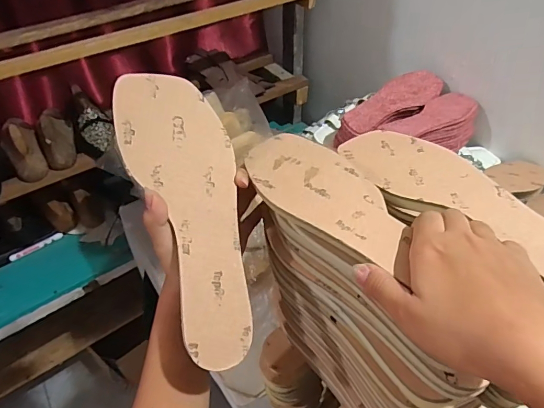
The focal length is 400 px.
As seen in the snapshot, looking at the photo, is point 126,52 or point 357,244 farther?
point 126,52

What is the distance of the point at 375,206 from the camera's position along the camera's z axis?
0.993ft

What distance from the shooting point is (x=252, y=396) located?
58.1 centimetres

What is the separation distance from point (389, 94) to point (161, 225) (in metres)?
0.679

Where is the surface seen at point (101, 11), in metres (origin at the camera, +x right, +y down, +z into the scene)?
(-0.398, -0.450, 0.959)

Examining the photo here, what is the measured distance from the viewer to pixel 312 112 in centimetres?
128.7

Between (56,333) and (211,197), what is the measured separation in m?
1.203

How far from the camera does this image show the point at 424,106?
81.0cm

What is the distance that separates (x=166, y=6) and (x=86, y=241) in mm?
617

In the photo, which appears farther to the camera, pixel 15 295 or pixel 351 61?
pixel 351 61

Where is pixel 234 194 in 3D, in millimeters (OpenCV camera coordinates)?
(-31, -8, 331)

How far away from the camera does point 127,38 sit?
80.8 centimetres

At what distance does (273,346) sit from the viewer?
0.439 metres

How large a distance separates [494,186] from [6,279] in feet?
3.408

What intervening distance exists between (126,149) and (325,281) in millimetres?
188

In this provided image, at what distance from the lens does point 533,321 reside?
0.594 feet

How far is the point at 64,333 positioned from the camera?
4.192 feet

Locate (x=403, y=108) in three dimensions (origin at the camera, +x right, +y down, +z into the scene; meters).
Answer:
(0.279, -0.202, 0.829)

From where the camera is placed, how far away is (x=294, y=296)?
371 millimetres

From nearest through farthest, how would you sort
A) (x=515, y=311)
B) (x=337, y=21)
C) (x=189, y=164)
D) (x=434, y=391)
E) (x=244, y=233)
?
(x=515, y=311), (x=434, y=391), (x=189, y=164), (x=244, y=233), (x=337, y=21)

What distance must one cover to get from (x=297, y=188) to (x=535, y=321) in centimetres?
18.6

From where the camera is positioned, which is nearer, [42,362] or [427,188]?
[427,188]

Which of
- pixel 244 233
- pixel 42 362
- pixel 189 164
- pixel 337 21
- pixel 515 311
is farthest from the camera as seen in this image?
pixel 42 362
